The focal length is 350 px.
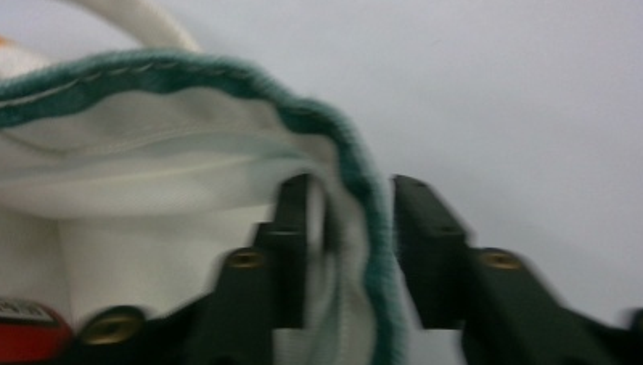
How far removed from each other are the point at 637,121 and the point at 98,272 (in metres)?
0.274

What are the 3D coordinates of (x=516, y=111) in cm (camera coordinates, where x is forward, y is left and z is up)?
(18.6, -10.5, 3.8)

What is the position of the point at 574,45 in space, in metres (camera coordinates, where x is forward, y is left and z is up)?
(0.208, -0.152, 0.082)

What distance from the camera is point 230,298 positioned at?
60 millimetres

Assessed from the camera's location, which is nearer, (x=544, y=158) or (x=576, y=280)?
(x=576, y=280)

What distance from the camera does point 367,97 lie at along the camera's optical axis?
189 millimetres

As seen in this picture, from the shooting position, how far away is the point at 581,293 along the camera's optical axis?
0.145m

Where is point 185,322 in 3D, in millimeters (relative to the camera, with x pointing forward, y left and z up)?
(65, 25, -26)

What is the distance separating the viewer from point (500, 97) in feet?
0.623

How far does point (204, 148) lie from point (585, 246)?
176mm

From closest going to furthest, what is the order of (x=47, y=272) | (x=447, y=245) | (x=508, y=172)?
1. (x=447, y=245)
2. (x=47, y=272)
3. (x=508, y=172)

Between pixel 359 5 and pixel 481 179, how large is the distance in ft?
0.441

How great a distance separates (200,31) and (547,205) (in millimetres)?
211

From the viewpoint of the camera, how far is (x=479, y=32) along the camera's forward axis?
212 mm

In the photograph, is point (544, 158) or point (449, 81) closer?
point (544, 158)

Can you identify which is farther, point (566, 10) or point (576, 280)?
point (566, 10)

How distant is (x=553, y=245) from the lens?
15.4 cm

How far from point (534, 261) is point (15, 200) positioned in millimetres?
221

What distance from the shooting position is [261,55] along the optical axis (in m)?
0.201

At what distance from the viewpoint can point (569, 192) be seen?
0.165 meters

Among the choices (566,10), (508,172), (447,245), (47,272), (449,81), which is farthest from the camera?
(566,10)

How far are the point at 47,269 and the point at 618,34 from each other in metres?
0.327

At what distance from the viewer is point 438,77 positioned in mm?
196
